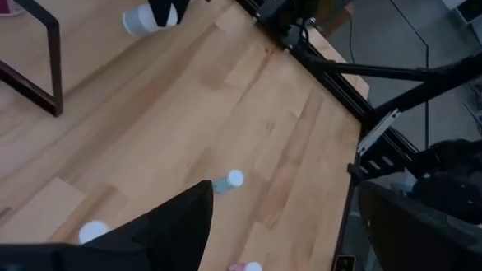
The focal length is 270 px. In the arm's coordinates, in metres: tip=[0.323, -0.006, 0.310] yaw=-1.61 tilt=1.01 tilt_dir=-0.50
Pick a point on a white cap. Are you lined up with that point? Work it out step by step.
White cap: at (252, 270)
Spot straight below the gripper: (128, 264)
Gap right in the image ≈ 0.147 m
Gap up in the image ≈ -0.004 m
Image right, in the arm's axes = (cos(yaw), sin(yaw)) = (cos(-1.61), sin(-1.61)) = (-0.039, -0.999)
Image up, in the arm's axes = (-sin(yaw), cos(yaw)) = (0.999, -0.039)
Move = gap right × image right + gap up × image up = 0.147 × (-0.039, -0.999) + (-0.004) × (0.999, -0.039) = (-0.010, -0.147) m
Goal = tip + move = (0.323, -0.006) + (-0.010, -0.147) = (0.313, -0.153) m
Distance to move = √((-0.010)² + (-0.147)²) = 0.147 m
Lined up (within 0.02 m)? 0.147 ≥ 0.02, so no
